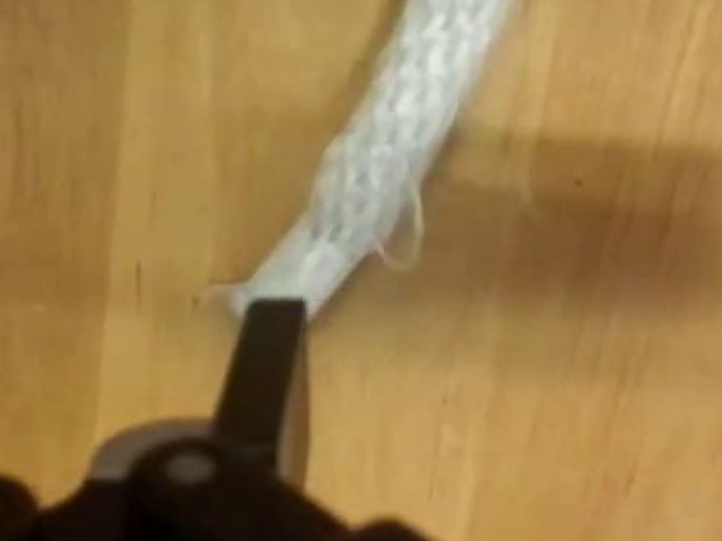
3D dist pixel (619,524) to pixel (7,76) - 15.1 cm.
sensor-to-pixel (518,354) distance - 24.6 cm.
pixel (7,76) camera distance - 22.5 cm.
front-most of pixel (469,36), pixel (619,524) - Pixel (469,36).
